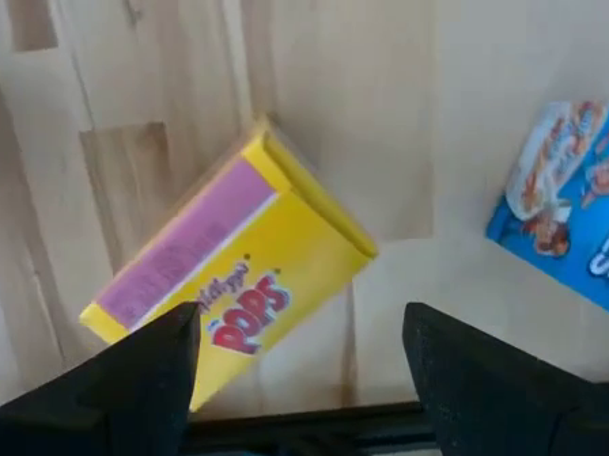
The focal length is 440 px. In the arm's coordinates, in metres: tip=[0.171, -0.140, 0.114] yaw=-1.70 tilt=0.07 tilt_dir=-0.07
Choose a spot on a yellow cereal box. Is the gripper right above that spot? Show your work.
Yellow cereal box: pixel (260, 250)
Where the gripper would land: (306, 310)
Error right in the picture ≈ -0.012 m
Error up in the picture ≈ 0.017 m
Picture right, in the arm's axes = (cos(yaw), sin(yaw)) = (cos(-1.70), sin(-1.70)) = (-0.129, -0.992)
Picture up, in the arm's axes = (-sin(yaw), cos(yaw)) = (0.992, -0.129)
Move = error right × picture right + error up × picture up = -0.012 × (-0.129, -0.992) + 0.017 × (0.992, -0.129) = (0.018, 0.010) m
New position = tip + move = (0.171, -0.140) + (0.018, 0.010) = (0.189, -0.130) m
Length of the move = √(0.018² + 0.010²) = 0.021 m
Lined up (within 0.02 m)? 0.021 ≥ 0.02, so no
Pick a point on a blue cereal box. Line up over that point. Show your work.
Blue cereal box: pixel (596, 217)
Where the gripper would land: (306, 310)
Error right in the picture ≈ 0.115 m
Error up in the picture ≈ 0.014 m
Picture right, in the arm's axes = (cos(yaw), sin(yaw)) = (cos(-1.70), sin(-1.70)) = (-0.129, -0.992)
Picture up, in the arm's axes = (-sin(yaw), cos(yaw)) = (0.992, -0.129)
Move = error right × picture right + error up × picture up = 0.115 × (-0.129, -0.992) + 0.014 × (0.992, -0.129) = (-0.001, -0.116) m
New position = tip + move = (0.171, -0.140) + (-0.001, -0.116) = (0.170, -0.256) m
Length of the move = √((-0.001)² + (-0.116)²) = 0.116 m
Lined up already (within 0.02 m)? 0.116 ≥ 0.02, so no
